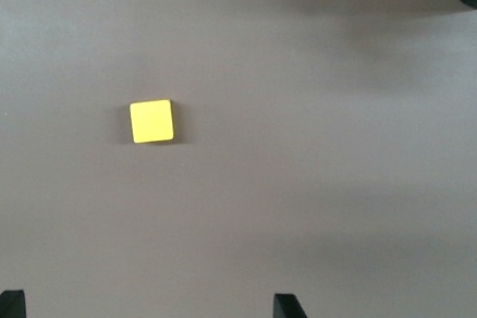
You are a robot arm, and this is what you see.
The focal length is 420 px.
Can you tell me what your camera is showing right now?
A small block sits alone on a plain grey surface, with dark tips, probably your gripper's, at the bottom edge and a bit of something dark in the top right corner.
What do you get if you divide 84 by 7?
Dividing 84 by 7 gives 12.
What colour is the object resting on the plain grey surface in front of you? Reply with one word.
Yellow
Along the direction of approach, how far does the yellow block @ [150, 120] lie ahead of the tips? [inches]
14.5 inches
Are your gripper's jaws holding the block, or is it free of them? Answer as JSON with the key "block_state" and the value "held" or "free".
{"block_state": "free"}
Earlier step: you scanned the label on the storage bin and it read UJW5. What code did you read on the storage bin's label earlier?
The label on the storage bin read UJW5.
How far must I translate sideways so my jaws align with the yellow block @ [150, 120]? [inches]
0.9 inches left
